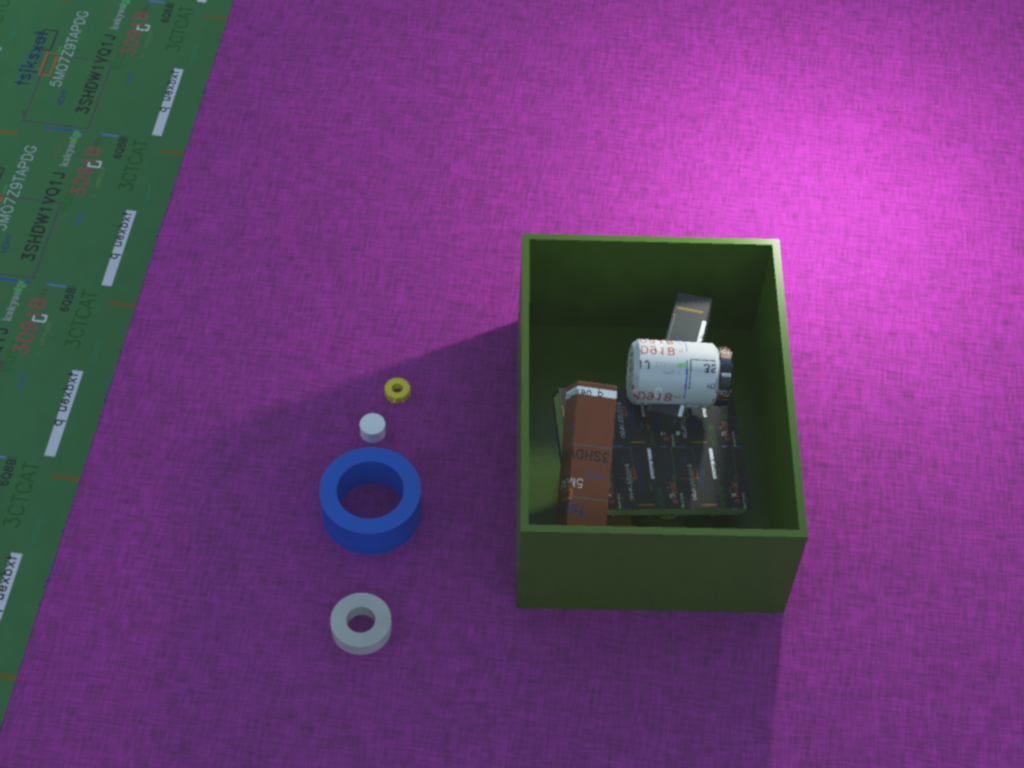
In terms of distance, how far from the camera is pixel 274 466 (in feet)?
7.029

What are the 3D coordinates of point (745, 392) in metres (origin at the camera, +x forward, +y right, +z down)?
(2.217, 0.282, 0.010)

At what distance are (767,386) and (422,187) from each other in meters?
0.548

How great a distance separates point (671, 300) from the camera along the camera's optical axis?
222.3cm

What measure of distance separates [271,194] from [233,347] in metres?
0.247

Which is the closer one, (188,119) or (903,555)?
(903,555)

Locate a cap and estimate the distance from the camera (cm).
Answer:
[372,428], 215.4 cm

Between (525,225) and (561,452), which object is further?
(525,225)

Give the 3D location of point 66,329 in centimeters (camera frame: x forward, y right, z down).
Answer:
(323.3, -78.6, -9.6)

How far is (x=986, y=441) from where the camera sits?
2.189 metres

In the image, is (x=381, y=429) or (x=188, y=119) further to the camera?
(x=188, y=119)

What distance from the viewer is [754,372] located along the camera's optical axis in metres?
2.234

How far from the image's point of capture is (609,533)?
1907 millimetres

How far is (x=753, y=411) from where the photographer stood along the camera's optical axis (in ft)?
7.222

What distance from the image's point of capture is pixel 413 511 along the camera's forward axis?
2.057 metres

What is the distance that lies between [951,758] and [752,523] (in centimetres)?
34.4

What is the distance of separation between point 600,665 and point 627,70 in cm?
90.3

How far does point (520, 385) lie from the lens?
2052mm
